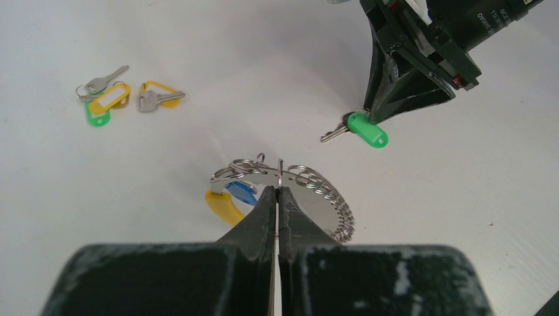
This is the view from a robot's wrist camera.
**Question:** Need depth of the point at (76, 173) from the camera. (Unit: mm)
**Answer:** approximately 285 millimetres

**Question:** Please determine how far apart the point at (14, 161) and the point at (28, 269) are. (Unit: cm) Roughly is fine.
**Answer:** approximately 12 centimetres

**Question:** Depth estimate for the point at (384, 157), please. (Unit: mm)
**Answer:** approximately 291 millimetres

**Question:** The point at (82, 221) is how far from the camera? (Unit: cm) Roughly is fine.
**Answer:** approximately 27 centimetres

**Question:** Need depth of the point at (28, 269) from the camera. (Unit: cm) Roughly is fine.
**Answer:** approximately 25 centimetres

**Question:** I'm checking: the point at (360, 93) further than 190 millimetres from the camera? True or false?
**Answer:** true

